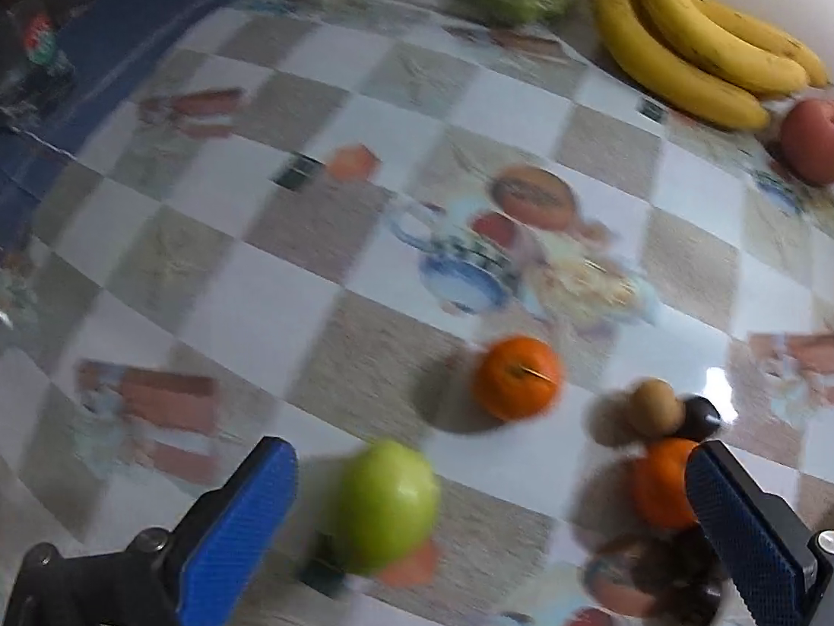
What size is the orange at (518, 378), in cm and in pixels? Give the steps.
True size ≈ 3.7 cm
Edge pixels: (472, 378), (563, 378)
Size in pixels = 563 − 472 = 91 px
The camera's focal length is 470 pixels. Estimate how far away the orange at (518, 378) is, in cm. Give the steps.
Depth = focal length × true size ÷ size in pixels = 470 × 3.7 ÷ 91 = 19.1 cm
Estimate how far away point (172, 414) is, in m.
0.178
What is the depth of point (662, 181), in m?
0.275
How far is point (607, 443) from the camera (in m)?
0.205
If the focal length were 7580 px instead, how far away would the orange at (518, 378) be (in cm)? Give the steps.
Depth = focal length × true size ÷ size in pixels = 7580 × 3.7 ÷ 91 = 308.2 cm
